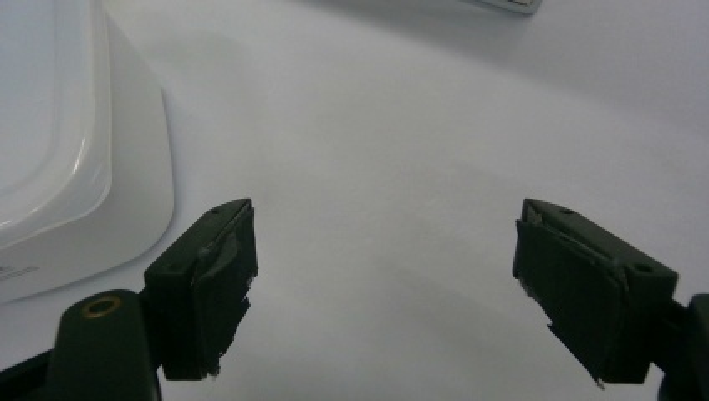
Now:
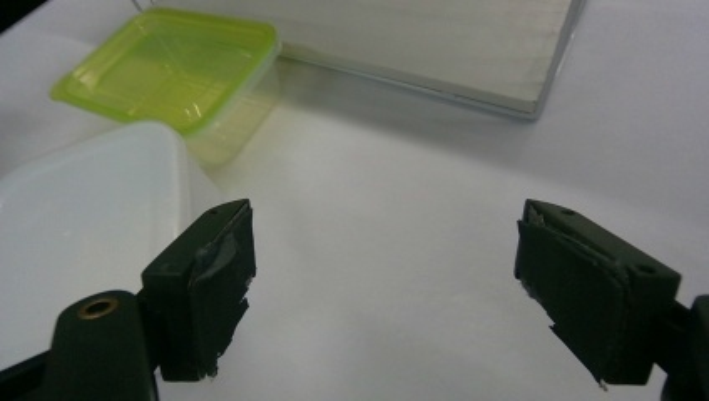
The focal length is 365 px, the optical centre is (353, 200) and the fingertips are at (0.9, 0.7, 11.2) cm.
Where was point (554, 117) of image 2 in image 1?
[552, 14]
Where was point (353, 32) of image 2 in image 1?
out of view
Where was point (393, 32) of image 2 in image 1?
out of view
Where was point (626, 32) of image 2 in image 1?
out of view
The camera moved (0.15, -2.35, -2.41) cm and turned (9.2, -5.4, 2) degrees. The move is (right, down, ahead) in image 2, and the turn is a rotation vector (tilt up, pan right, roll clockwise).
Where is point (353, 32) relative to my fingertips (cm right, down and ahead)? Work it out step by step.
Same point in image 1: out of view, so can't triangulate
Estimated depth ~ 29.1 cm
Right of the camera = (x - centre x) * depth / focal length = (353 - 353) * 29.1 / 365 = 0.0 cm
Down from the camera = (y - centre y) * depth / focal length = (32 - 200) * 29.1 / 365 = -13.4 cm
Offset = (right, down, depth) - fingertips = (0.0, -13.4, 29.1) - (0.9, 0.7, 11.2) = (-0.9, -14.1, 17.9) cm
Would closing now pinch that exact spot? no
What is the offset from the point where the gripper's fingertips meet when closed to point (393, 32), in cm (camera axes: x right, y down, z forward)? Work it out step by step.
Same point in image 1: out of view, so can't triangulate
Estimated depth ~ 28.1 cm
Right of the camera = (x - centre x) * depth / focal length = (393 - 353) * 28.1 / 365 = 3.1 cm
Down from the camera = (y - centre y) * depth / focal length = (32 - 200) * 28.1 / 365 = -12.9 cm
Offset = (right, down, depth) - fingertips = (3.1, -12.9, 28.1) - (0.9, 0.7, 11.2) = (2.2, -13.6, 16.9) cm
Would closing now pinch that exact spot? no
